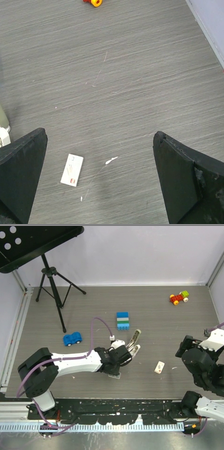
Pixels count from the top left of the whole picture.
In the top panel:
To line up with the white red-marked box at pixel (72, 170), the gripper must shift left.
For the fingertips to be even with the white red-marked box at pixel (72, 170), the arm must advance 7.3 cm.
